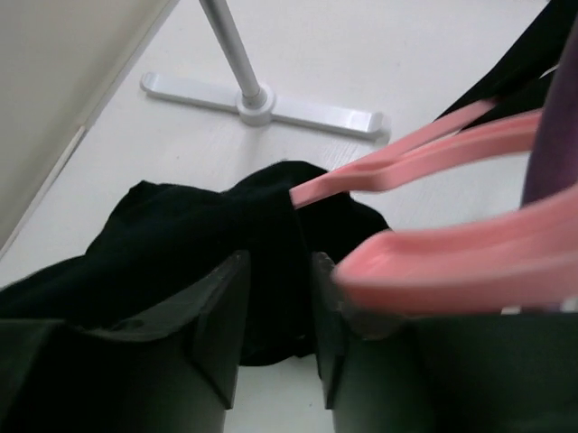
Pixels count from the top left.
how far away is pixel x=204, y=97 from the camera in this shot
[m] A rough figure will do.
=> Close to 0.52 m.
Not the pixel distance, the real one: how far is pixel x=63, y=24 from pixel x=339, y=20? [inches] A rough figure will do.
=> Around 15 in, point to point.
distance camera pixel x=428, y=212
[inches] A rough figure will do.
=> The depth is 17 in.
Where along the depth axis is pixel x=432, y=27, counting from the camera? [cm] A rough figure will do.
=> Roughly 51 cm.
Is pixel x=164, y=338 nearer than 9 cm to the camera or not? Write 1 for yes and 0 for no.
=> 1
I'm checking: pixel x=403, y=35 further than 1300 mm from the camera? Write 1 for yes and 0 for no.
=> 0
